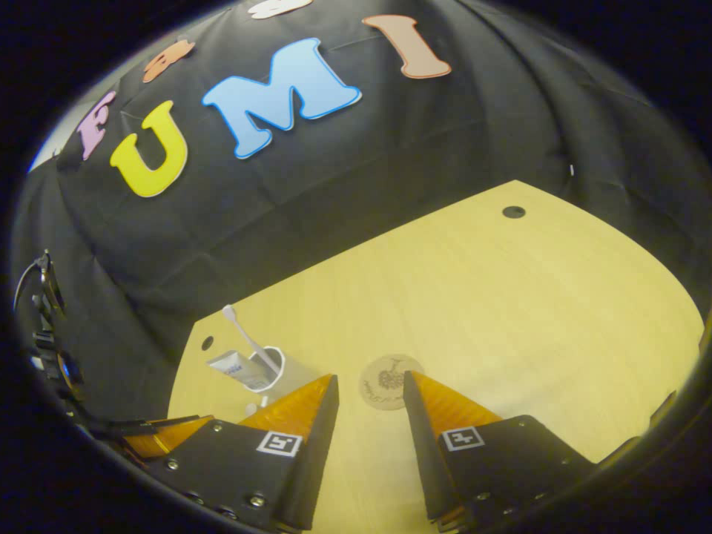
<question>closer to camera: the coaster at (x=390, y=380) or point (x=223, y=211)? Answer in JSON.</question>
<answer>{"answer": "coaster at (x=390, y=380)"}</answer>
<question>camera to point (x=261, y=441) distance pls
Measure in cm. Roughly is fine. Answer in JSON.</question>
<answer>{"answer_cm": 6}</answer>
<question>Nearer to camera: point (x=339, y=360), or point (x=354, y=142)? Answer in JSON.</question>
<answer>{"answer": "point (x=339, y=360)"}</answer>
